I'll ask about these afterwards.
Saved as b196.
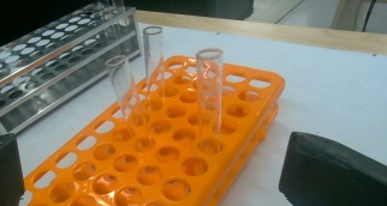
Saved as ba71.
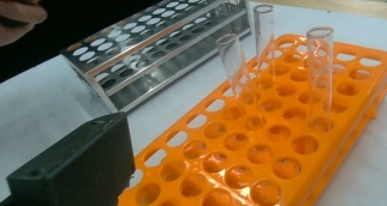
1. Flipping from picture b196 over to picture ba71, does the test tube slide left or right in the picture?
right
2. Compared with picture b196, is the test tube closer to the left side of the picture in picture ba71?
no
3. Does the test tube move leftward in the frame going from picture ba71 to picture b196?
yes
